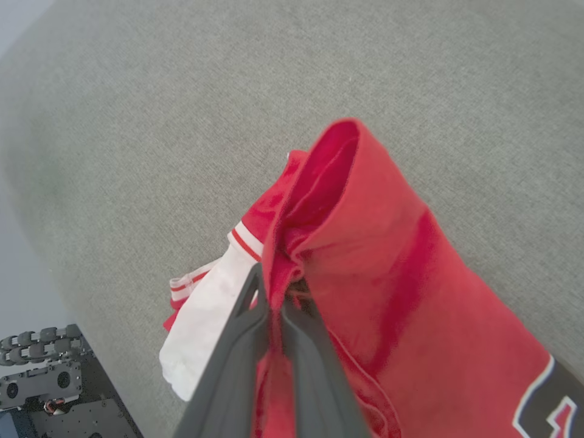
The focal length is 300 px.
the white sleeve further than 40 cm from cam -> No.
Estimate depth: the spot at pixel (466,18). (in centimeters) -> 23.9 cm.
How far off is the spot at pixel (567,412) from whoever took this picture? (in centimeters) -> 15.8 cm.
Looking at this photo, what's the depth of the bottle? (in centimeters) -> I can't answer that: there isn't a bottle in the photo.
